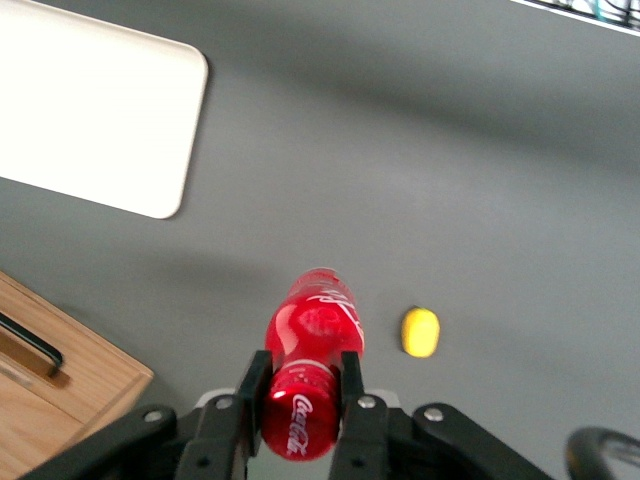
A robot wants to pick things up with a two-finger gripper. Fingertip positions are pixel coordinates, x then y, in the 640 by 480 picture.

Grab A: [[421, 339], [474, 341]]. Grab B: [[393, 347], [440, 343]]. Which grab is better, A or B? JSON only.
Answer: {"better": "B", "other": "finger_hits_object"}

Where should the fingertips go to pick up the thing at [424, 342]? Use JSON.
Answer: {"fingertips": [[395, 329], [439, 328]]}

